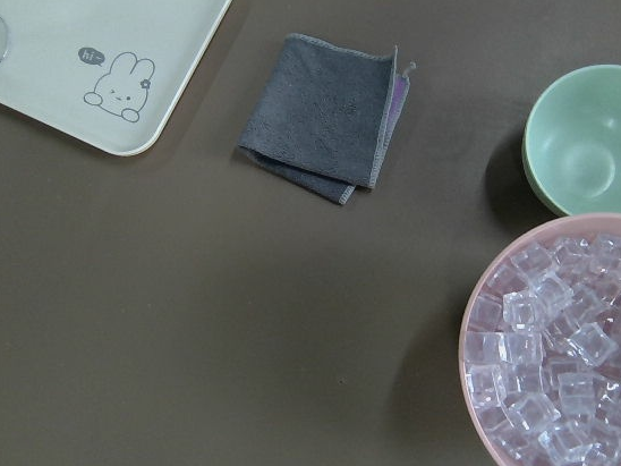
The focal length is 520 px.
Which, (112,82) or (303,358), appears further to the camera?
(112,82)

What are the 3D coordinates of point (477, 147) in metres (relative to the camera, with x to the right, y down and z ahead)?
(0.150, -0.076, 0.465)

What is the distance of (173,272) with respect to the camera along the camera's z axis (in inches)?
18.26

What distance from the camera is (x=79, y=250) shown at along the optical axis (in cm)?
47.4

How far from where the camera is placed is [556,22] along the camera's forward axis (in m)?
0.483

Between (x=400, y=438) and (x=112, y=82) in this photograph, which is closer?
(x=400, y=438)

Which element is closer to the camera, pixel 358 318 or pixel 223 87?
pixel 358 318

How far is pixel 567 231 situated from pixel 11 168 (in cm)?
48.1

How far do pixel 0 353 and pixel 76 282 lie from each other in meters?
0.087

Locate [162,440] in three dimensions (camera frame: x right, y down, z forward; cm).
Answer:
(-12.2, 17.2, 43.7)

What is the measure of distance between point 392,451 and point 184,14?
44.2 centimetres

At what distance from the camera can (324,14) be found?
1.648ft

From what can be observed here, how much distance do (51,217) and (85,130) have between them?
86mm

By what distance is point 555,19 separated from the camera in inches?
19.04

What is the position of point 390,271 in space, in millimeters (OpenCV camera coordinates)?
(69, 33, 450)

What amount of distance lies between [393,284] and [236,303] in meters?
0.137

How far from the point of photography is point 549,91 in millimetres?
412

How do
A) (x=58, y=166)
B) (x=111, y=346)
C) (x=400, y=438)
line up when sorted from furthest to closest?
(x=58, y=166), (x=111, y=346), (x=400, y=438)

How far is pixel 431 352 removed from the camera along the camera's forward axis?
43.5cm

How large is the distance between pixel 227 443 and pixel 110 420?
0.101 m

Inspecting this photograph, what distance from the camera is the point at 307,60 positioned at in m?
0.483

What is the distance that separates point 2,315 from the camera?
18.41 inches

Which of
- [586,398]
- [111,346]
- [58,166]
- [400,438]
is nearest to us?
[586,398]
